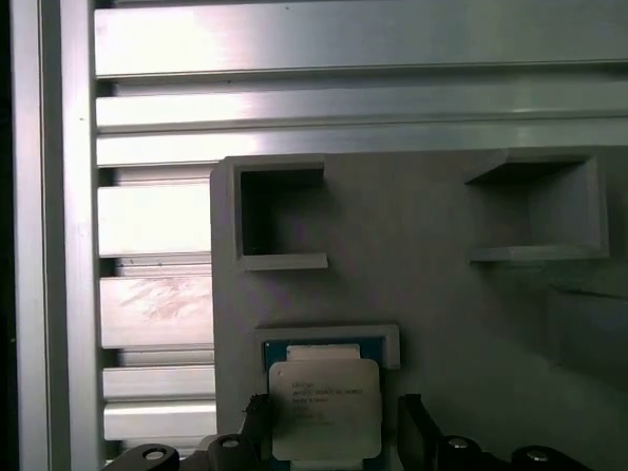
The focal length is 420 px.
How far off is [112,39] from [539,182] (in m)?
0.19

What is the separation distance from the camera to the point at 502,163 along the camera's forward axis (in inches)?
5.67

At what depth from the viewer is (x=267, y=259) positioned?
138 millimetres

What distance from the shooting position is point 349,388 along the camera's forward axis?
158 mm

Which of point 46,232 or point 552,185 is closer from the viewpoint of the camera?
point 552,185

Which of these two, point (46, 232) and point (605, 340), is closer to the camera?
point (605, 340)

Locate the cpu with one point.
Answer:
(324, 409)

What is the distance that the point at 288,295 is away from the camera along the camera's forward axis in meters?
0.18

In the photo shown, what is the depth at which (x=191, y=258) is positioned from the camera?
0.602 feet

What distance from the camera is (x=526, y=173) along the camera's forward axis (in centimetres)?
15.8

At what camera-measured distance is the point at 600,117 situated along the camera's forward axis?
0.615 ft

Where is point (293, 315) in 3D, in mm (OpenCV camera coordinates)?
(-8, 34, 176)

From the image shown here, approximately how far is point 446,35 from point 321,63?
5.8 cm

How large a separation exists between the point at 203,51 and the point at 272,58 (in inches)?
1.23

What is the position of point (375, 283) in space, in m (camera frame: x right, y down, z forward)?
(0.026, 0.020, 0.177)

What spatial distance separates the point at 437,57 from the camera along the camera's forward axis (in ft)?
0.61

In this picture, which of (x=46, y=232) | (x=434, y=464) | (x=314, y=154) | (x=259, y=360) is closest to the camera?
(x=434, y=464)

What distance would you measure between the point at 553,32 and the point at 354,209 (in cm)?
12.1
